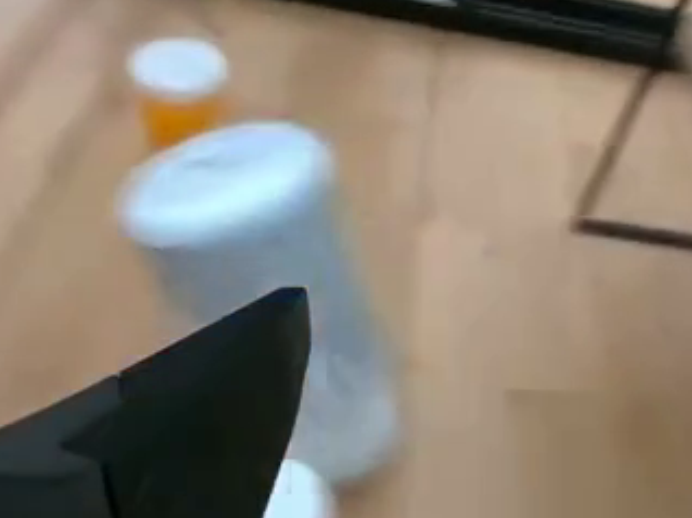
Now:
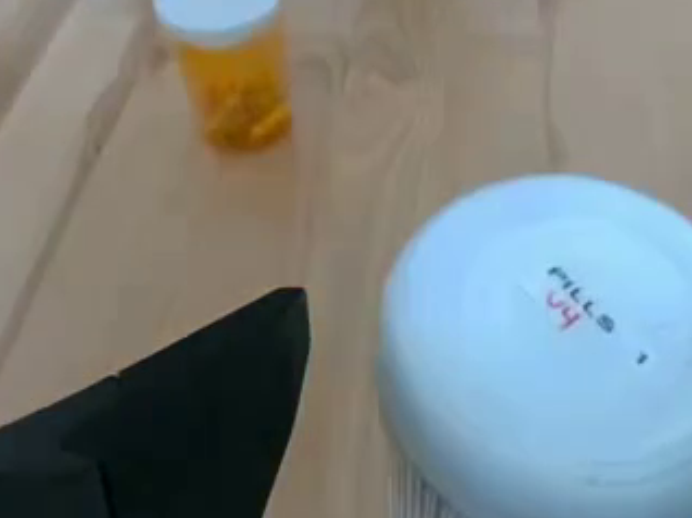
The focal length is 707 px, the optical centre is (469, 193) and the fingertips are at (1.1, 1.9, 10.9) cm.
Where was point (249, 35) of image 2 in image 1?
[199, 97]
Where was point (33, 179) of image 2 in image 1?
[3, 191]
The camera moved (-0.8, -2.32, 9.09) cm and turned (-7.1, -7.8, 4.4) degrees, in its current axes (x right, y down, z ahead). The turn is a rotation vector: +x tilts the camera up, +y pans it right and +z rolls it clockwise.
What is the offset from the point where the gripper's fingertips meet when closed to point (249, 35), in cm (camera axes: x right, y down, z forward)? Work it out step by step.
In image 1: (199, 97)
Lens distortion: small
Corrected for the turn = (199, 97) rotated by (7.1, 7.8, -4.4) degrees = (290, 29)
Parallax in x = 290 − 249 = 41 px
Pixels from centre = 290 − 469 = -179 px
Depth = (focal length × move right − pixels from centre × move ahead) / parallax = (707 × (-0.8) − (-179) × 9.09) / 41 = (-565.6 − (-1627.11)) / 41 = 1061.51 / 41 = 25.9 cm
Right of the camera = (x − centre x) × depth / focal length = (249 − 469) × 25.9 / 707 = -8.1 cm
Down from the camera = (y − centre y) × depth / focal length = (35 − 193) × 25.9 / 707 = -5.8 cm
Offset = (right, down, depth) − fingertips = (-8.1, -5.8, 25.9) − (1.1, 1.9, 10.9) = (-9.2, -7.7, 15.0) cm
Is that point where the fingertips would close? no
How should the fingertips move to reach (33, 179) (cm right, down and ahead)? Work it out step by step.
In image 1: (3, 191)
Lens distortion: small
Corrected for the turn = (3, 191) rotated by (7.1, 7.8, -4.4) degrees = (126, 136)
Parallax in x = 126 − 33 = 93 px
Pixels from centre = 126 − 469 = -343 px
Depth = (focal length × move right − pixels from centre × move ahead) / parallax = (707 × (-0.8) − (-343) × 9.09) / 93 = (-565.6 − (-3117.87)) / 93 = 2552.27 / 93 = 27.4 cm
Right of the camera ≈ -17.1 cm
Down from the camera ≈ -0.6 cm
Offset = (right, down, depth) − fingertips = (-17.1, -0.6, 27.4) − (1.1, 1.9, 10.9) = (-18.2, -2.5, 16.5) cm
Is that point where the fingertips would close? no
